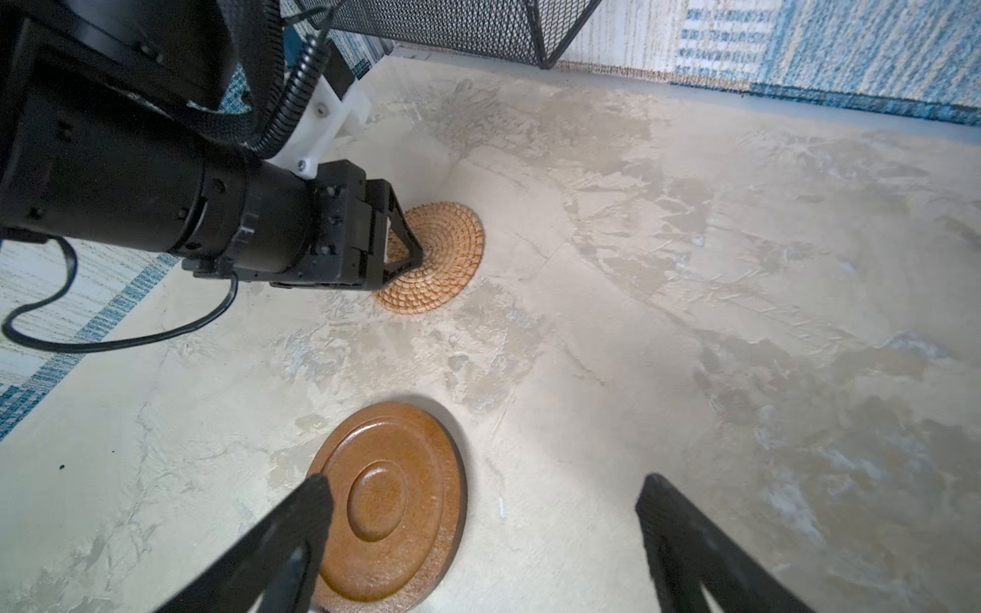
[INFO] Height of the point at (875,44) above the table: 21 millimeters
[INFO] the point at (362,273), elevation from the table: 72 millimeters
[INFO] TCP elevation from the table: 114 millimeters
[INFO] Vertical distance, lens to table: 216 millimeters
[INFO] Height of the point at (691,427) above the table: 0 millimeters
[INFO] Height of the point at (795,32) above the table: 25 millimeters
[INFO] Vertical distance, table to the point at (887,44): 21 millimeters
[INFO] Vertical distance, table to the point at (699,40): 17 millimeters
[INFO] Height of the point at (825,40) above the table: 21 millimeters
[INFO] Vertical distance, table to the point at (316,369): 0 millimeters
